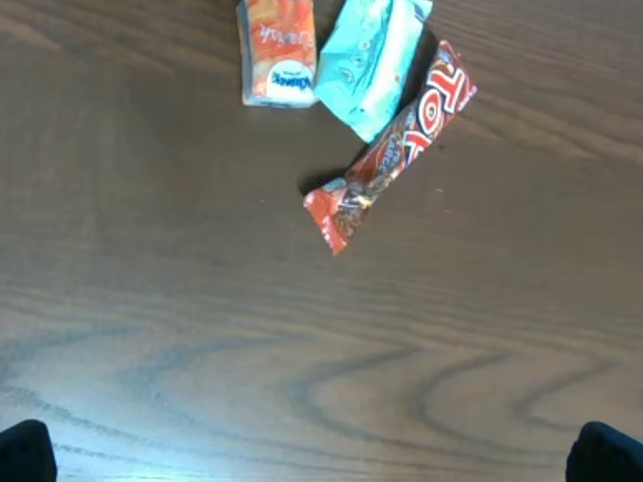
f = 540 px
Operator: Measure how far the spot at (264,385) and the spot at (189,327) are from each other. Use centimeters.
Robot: 6.8 centimeters
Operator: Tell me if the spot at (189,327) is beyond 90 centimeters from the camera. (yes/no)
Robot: no
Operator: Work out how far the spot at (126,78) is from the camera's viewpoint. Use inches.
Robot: 14.7 inches
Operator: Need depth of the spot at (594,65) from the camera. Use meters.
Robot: 0.497 meters
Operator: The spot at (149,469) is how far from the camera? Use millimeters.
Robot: 355 millimeters
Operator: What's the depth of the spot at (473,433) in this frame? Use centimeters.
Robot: 43.0 centimeters
